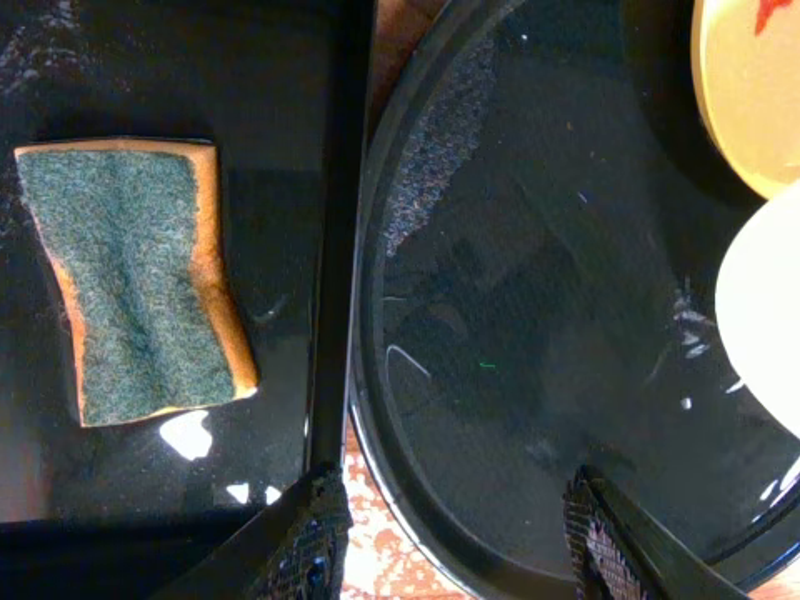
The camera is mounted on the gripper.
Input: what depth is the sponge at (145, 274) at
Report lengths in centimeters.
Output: ~17.4 cm.
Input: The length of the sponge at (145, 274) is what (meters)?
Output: ~0.090 m.
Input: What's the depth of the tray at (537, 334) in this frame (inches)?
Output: ~10.0 in.
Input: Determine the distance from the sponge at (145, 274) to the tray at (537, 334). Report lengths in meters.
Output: ~0.161 m.
